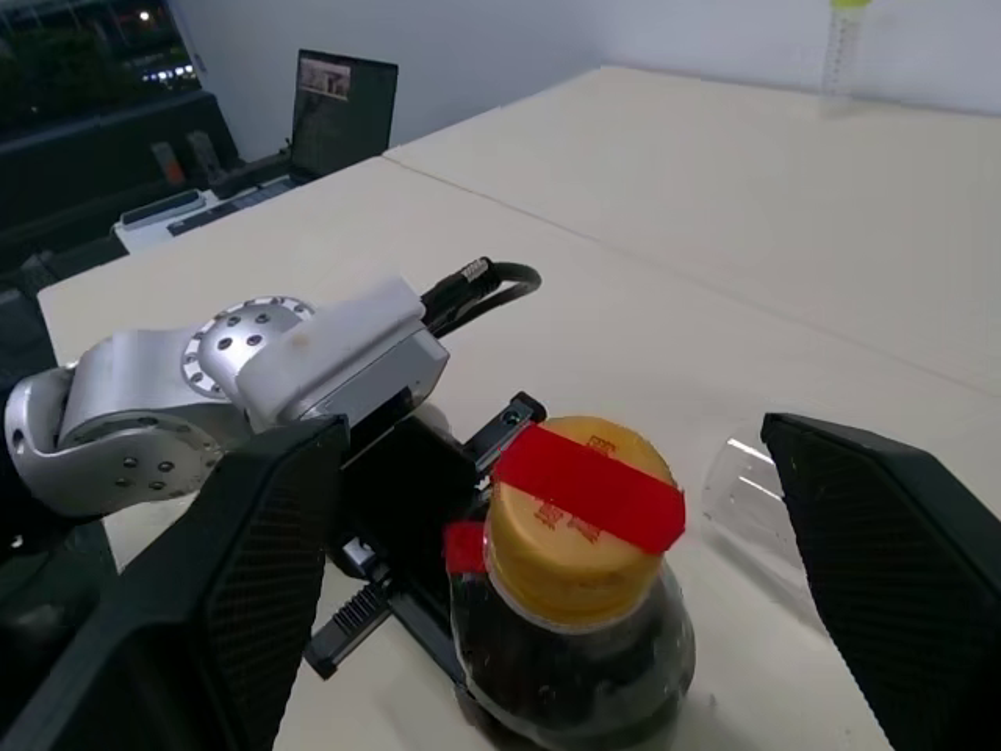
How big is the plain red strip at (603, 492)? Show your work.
Actual size ≈ 3.1 cm
Opposite edges: (507, 448), (682, 529)
Size in pixels = √((682 - 507)² + (529 - 448)²) = 193 px
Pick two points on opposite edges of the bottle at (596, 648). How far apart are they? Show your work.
Actual size ≈ 5.7 cm
Opposite edges: (450, 581), (687, 691)
Size in pixels = √((687 - 450)² + (691 - 581)²) = 261 px
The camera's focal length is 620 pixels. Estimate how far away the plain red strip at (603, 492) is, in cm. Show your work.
Distance = focal length · actual size / size in pixels = 620 · 3.1 / 193 = 10.0 cm
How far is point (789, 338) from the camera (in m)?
0.38
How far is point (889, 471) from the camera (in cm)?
7.2
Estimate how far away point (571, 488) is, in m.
0.10
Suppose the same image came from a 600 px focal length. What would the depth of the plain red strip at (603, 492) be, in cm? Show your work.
Distance = focal length · actual size / size in pixels = 600 · 3.1 / 193 = 9.6 cm
